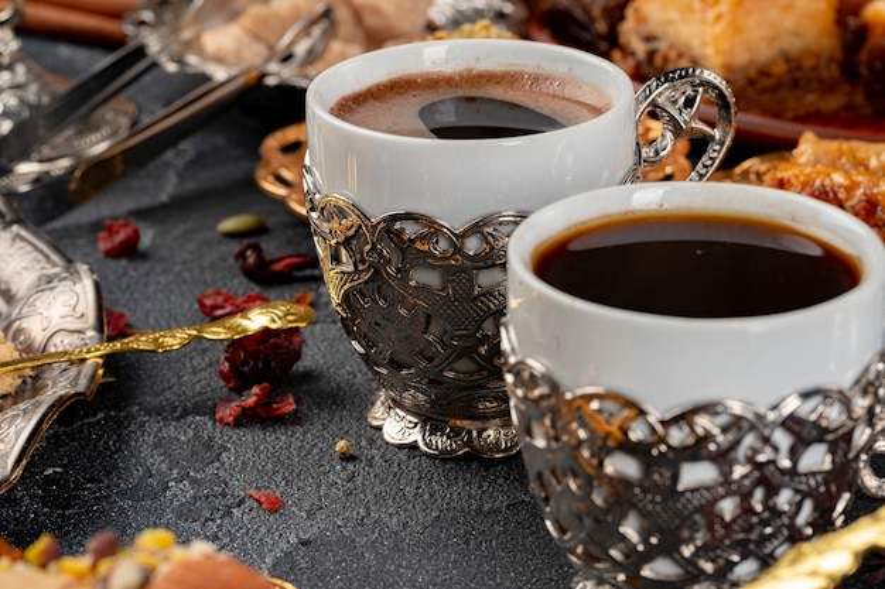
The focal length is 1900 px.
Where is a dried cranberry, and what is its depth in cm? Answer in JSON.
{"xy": [260, 358], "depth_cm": 37.9}
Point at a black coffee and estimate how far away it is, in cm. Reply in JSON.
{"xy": [697, 266], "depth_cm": 30.4}
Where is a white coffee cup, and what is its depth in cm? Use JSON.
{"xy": [461, 222], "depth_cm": 32.5}
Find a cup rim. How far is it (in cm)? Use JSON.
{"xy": [470, 44], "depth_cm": 36.6}
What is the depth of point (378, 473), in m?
0.35
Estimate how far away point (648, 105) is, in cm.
35.2
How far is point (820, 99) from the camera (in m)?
0.51
